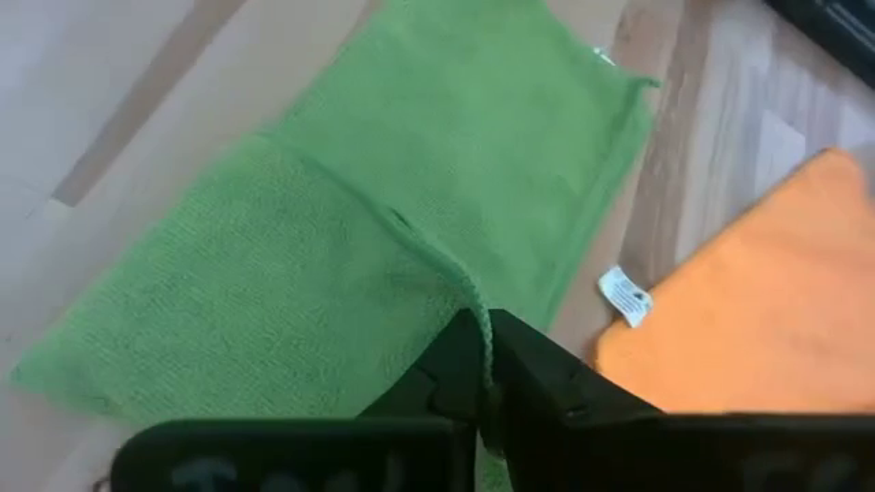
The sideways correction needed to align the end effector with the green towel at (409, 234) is 0.023 metres left.
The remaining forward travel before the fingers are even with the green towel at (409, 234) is 0.088 metres.
